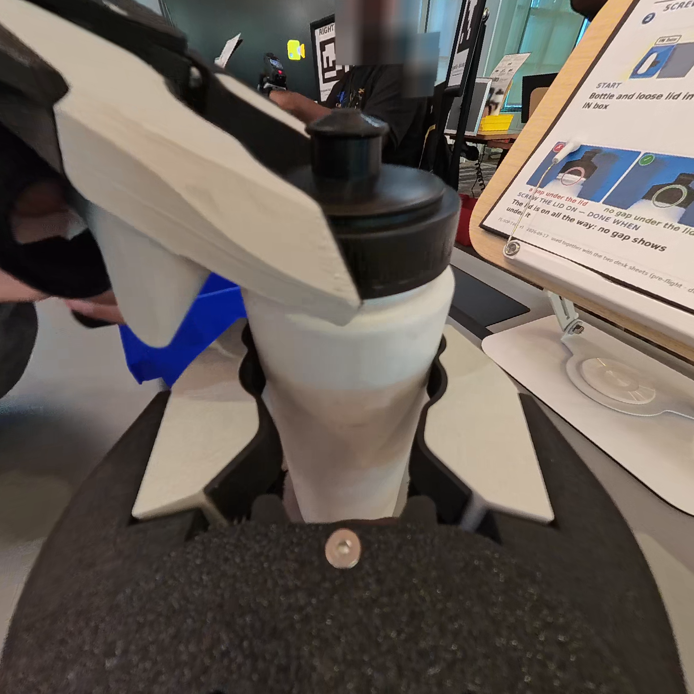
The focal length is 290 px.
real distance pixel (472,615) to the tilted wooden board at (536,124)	355 millimetres.
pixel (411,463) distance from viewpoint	77 millimetres.
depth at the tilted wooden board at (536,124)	259 millimetres.
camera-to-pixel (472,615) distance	42 millimetres.
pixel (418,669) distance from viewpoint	38 millimetres.
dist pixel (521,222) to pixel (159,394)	292 millimetres.
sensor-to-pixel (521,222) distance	252 millimetres.
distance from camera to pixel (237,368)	94 millimetres.
